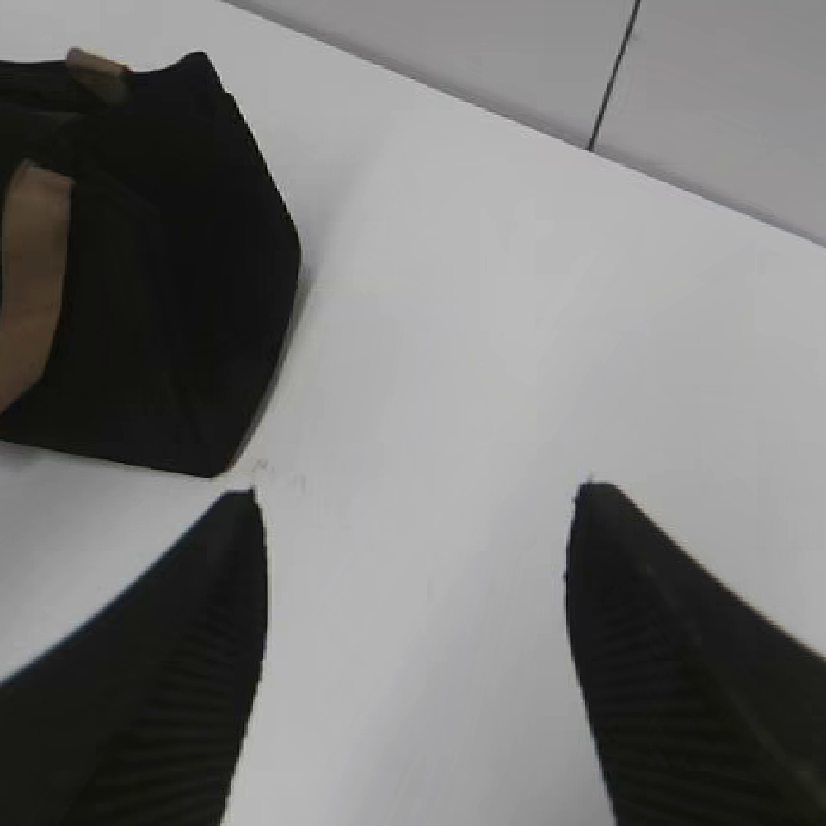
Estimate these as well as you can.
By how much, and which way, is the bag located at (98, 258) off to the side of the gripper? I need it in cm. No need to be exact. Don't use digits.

thirteen centimetres to the left

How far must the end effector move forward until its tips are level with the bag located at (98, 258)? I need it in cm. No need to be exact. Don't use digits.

twenty-six centimetres

